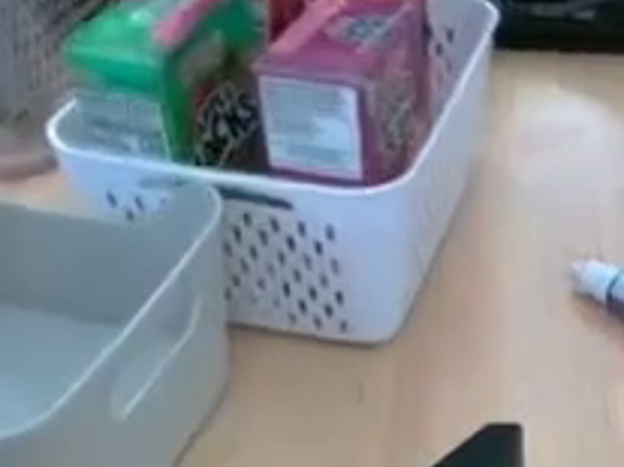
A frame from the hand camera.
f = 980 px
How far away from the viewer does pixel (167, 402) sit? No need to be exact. Roughly 36 cm
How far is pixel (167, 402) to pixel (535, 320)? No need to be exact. Roughly 17 cm
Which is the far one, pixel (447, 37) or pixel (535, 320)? Pixel (447, 37)
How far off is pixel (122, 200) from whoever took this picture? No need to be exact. Roughly 41 cm
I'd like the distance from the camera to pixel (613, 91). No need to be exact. Roughly 61 cm
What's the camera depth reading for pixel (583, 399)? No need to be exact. Roughly 39 cm
